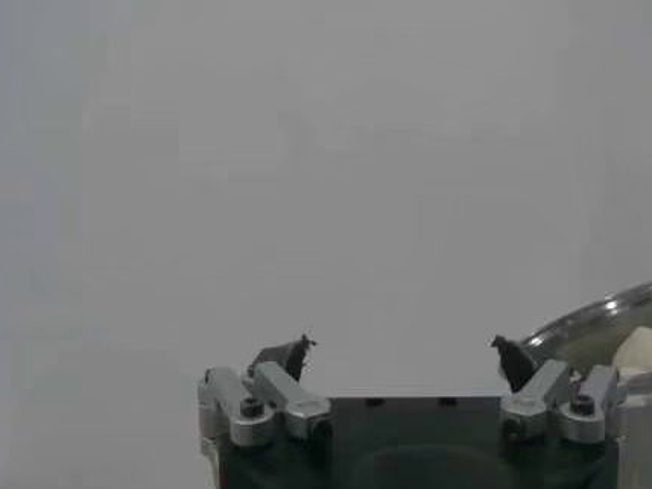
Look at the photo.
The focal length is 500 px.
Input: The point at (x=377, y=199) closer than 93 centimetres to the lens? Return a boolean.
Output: true
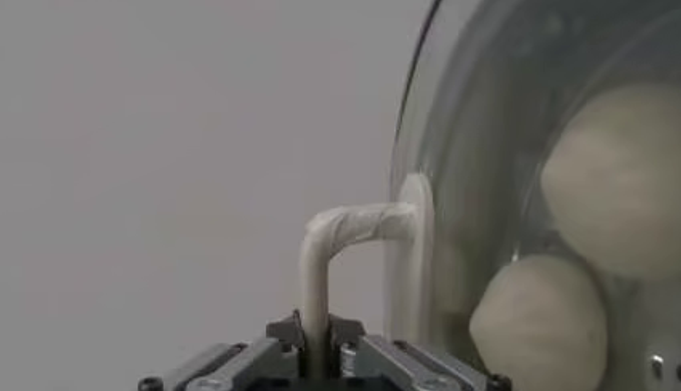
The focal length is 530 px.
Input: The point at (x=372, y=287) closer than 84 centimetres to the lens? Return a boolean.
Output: true
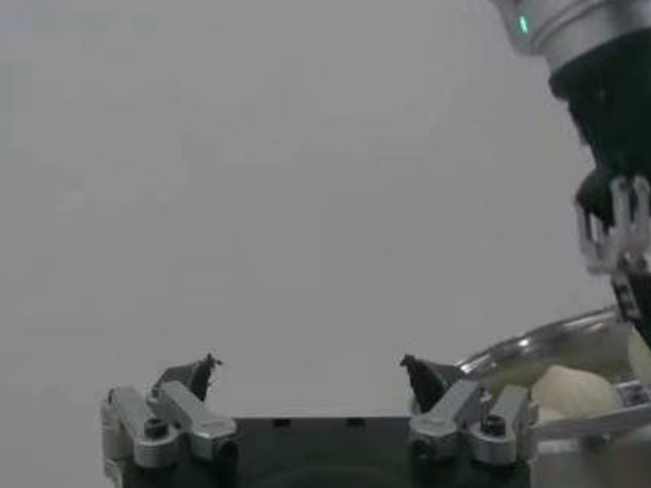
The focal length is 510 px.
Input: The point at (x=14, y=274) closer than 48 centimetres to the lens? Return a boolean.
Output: false
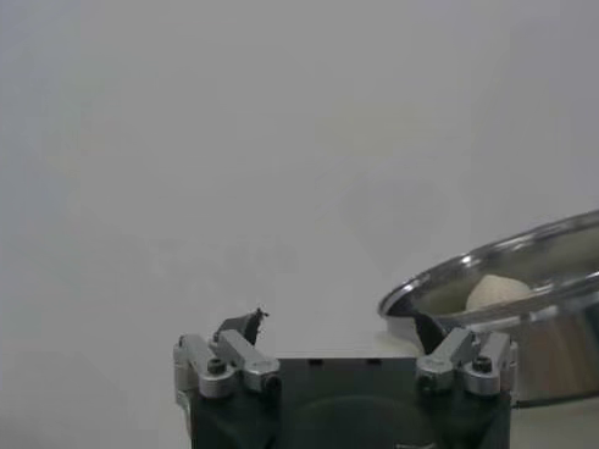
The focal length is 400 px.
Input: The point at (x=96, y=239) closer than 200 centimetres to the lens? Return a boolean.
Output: true
